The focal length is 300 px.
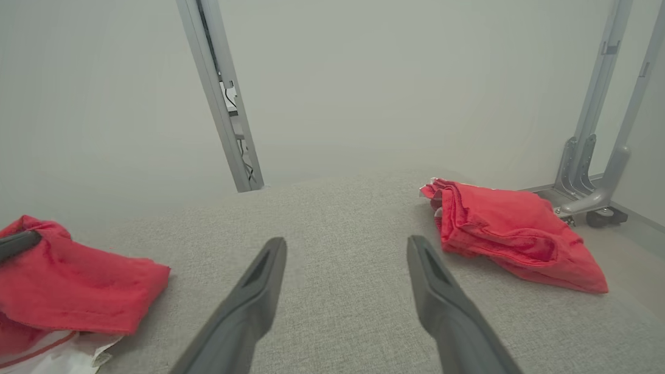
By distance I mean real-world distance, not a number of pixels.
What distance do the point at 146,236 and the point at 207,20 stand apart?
471 mm

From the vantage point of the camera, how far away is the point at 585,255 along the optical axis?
239mm

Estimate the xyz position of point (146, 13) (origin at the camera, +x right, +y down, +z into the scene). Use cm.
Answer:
(-35.3, -32.8, 60.7)

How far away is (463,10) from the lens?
707mm

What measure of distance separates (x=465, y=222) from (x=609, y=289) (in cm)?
13.7

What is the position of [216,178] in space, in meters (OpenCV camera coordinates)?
(-0.287, -0.020, 0.762)

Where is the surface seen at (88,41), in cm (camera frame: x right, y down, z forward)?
(-46.5, -27.7, 60.2)

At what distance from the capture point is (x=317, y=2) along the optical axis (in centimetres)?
65.6

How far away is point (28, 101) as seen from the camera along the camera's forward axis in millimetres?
615

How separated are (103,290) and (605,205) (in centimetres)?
112.6

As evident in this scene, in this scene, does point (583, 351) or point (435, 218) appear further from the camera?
point (435, 218)

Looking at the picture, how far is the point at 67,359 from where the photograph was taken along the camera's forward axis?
0.723 feet

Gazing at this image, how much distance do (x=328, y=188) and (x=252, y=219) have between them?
12.8cm

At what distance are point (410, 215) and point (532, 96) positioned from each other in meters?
0.707

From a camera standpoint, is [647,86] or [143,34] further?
[647,86]

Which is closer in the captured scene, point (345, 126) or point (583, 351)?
point (583, 351)

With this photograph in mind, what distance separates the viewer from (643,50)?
721 millimetres

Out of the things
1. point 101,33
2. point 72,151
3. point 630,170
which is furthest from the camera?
point 630,170

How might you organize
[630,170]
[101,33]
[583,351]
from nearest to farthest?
[583,351]
[101,33]
[630,170]

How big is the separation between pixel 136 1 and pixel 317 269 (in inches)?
24.93

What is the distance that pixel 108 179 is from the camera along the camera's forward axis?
70.6 cm

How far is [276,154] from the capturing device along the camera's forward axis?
2.546ft

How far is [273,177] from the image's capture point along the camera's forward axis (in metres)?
0.801
